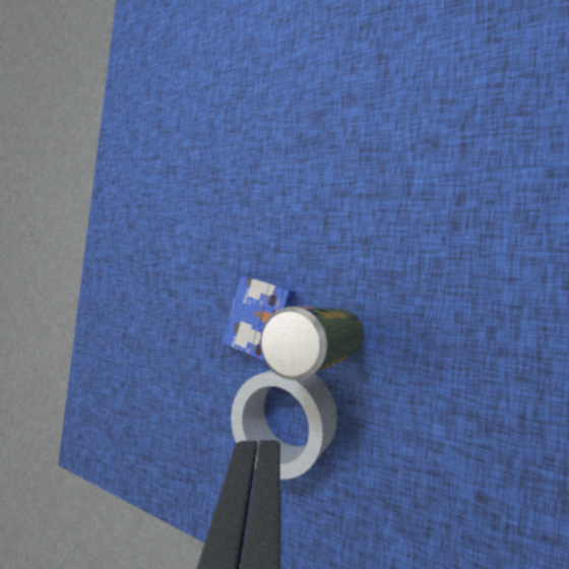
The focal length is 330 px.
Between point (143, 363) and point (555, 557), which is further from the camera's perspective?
point (143, 363)

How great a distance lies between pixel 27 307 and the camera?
225.7 cm

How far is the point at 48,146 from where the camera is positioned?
2.299 m

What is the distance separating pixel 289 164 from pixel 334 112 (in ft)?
0.252

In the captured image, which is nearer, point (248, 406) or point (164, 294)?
point (248, 406)

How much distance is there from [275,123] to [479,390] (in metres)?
0.371

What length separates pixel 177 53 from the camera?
49.5 centimetres

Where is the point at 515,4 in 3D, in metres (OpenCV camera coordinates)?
(0.217, -0.263, 0.307)

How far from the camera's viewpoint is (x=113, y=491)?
0.483m

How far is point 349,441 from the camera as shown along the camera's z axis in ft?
1.124

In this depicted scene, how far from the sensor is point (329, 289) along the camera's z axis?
0.364 meters

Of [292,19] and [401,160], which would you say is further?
[292,19]

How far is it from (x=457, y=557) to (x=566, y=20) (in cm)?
48.8

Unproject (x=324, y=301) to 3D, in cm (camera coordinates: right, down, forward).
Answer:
(4.5, 1.9, 36.5)

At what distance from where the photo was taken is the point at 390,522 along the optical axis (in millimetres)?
320

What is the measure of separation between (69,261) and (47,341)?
550 millimetres

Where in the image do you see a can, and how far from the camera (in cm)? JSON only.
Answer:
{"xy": [309, 339], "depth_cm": 22.8}

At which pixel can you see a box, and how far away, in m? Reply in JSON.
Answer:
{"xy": [254, 313], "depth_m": 0.378}

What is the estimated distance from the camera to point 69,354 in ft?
6.641
